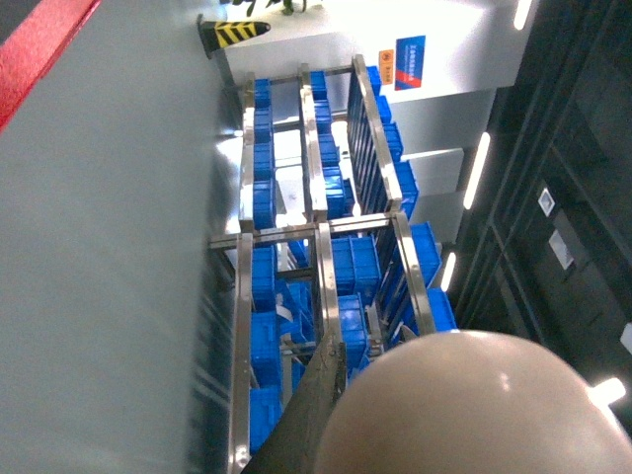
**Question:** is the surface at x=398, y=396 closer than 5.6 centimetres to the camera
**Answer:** No.

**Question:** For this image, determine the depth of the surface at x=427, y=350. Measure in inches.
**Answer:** 3.6

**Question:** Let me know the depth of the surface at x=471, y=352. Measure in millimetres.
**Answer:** 88

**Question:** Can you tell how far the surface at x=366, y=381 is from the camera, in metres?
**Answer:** 0.092

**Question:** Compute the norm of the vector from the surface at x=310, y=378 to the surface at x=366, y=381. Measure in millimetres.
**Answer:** 14

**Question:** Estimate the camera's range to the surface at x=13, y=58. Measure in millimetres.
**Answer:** 240

